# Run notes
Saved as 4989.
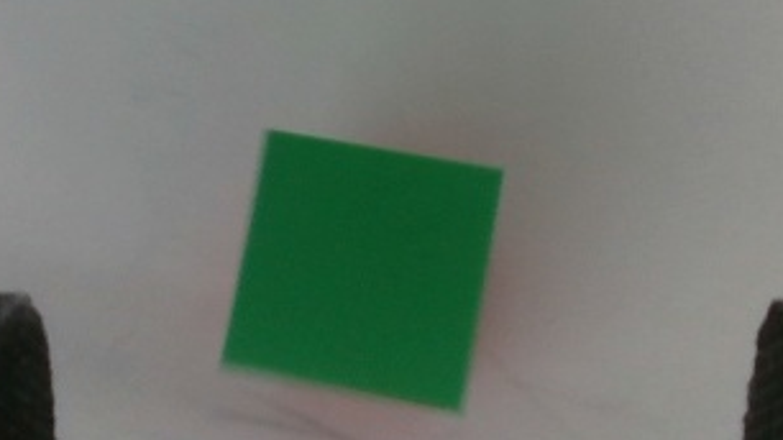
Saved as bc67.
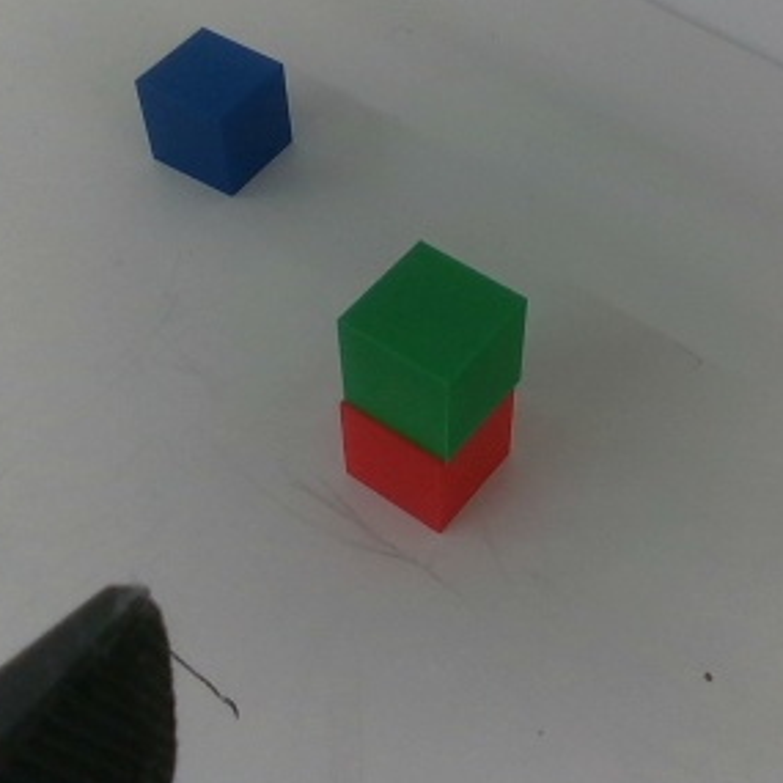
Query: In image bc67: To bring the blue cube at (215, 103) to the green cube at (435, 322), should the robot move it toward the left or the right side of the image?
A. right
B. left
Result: A. right
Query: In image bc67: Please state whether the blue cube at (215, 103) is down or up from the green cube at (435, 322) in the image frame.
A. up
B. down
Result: A. up
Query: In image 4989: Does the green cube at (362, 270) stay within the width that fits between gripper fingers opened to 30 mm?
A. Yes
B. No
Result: B. No
